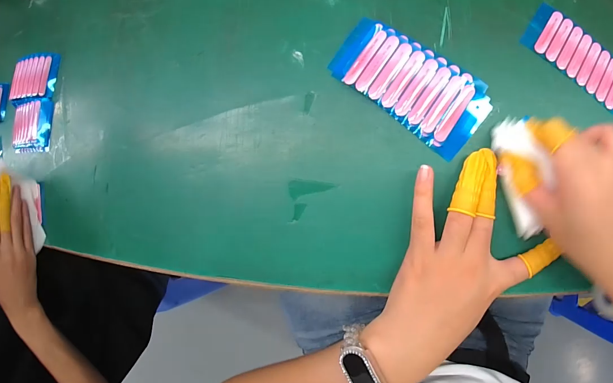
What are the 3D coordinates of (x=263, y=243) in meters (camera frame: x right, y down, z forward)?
(-0.037, 0.042, 0.289)

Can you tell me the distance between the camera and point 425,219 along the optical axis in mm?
228

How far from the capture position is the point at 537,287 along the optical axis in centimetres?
22.9

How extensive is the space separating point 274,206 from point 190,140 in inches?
4.01

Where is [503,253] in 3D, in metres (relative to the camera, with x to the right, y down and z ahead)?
(0.150, 0.049, 0.235)

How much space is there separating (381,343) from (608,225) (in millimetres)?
175

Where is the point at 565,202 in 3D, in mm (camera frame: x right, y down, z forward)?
(161, 7, 175)

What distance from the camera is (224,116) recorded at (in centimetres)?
29.4

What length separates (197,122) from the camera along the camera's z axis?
0.988ft

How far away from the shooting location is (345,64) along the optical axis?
0.264 m

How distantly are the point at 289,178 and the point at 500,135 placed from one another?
169 mm

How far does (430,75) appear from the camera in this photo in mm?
240

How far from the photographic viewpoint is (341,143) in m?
0.269

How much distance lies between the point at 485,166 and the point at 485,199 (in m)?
0.025

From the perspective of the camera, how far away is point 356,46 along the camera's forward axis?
26.2 centimetres

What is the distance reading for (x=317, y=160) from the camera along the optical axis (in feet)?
0.899

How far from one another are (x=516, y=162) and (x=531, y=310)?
29.8cm
